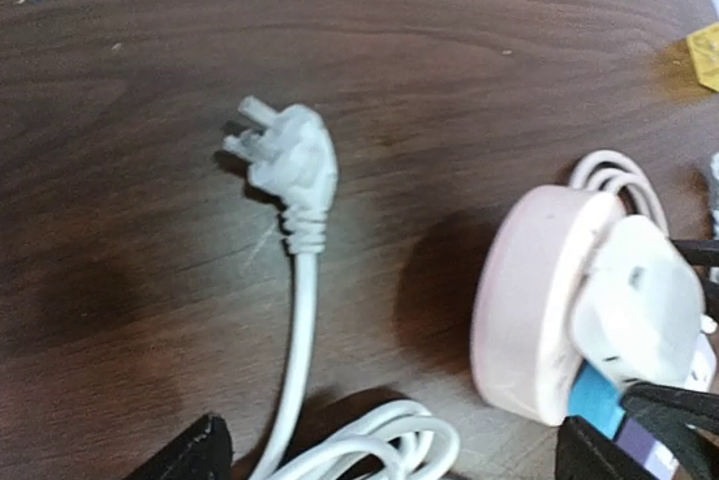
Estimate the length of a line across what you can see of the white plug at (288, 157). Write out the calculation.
True size ~ 5.3 cm
Opposite edges: (248, 96), (325, 214)
Size in pixels = sqrt((325 - 248)**2 + (214 - 96)**2) = 141 px
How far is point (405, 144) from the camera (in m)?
0.205
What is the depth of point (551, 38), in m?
0.266
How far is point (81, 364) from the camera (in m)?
0.132
